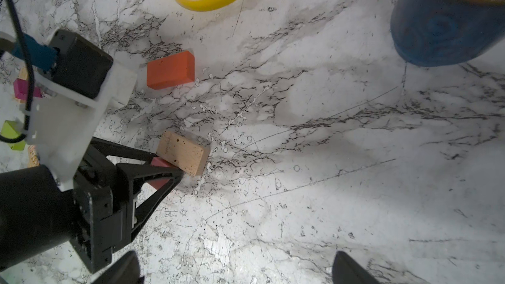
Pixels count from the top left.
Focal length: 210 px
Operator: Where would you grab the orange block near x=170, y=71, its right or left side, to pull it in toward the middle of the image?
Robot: right
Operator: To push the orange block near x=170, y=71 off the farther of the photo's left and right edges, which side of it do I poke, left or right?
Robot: left
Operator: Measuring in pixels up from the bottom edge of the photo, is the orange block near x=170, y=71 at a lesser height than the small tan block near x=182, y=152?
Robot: no
